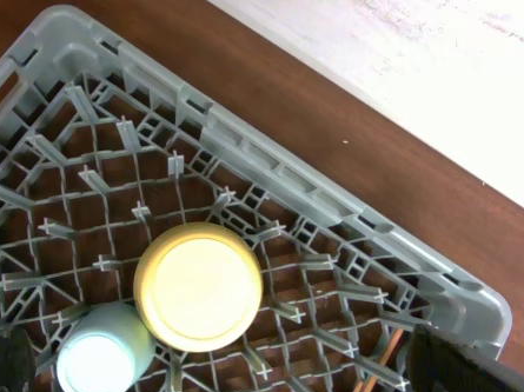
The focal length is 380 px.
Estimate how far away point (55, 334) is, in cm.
36.4
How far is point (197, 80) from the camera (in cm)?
44.4
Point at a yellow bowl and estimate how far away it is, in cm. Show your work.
Position in the image: (197, 280)
Endpoints: (134, 287), (262, 287)
Apparent size = 262 - 134 = 128 px
True size ~ 10.6 cm
Distance = focal length * true size / apparent size = 380 * 10.6 / 128 = 31.5 cm
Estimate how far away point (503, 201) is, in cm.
46.1
